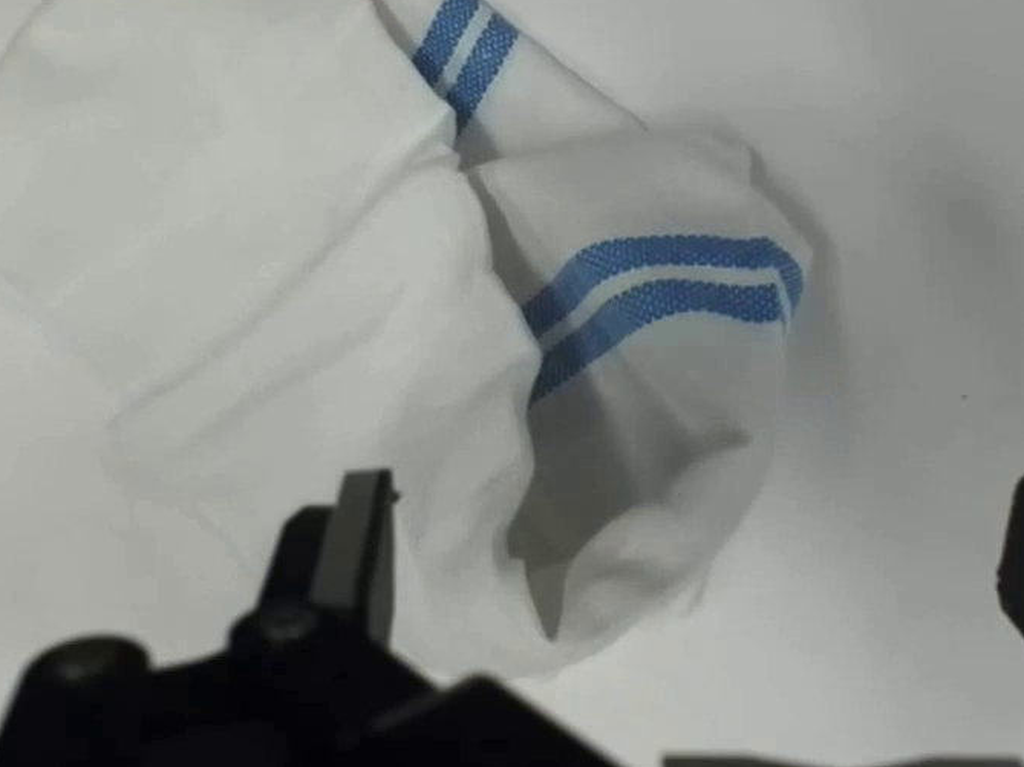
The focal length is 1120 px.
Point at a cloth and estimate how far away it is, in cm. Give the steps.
Pixel: (383, 262)
Edges: (217, 528), (532, 41)
Apparent size = sqrt((532 - 217)**2 + (528 - 41)**2) = 580 px
True size ~ 18.2 cm
Distance from the camera = focal length * true size / apparent size = 1120 * 18.2 / 580 = 35.1 cm
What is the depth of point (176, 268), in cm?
35.3
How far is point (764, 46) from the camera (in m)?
0.308
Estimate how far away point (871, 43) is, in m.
0.302
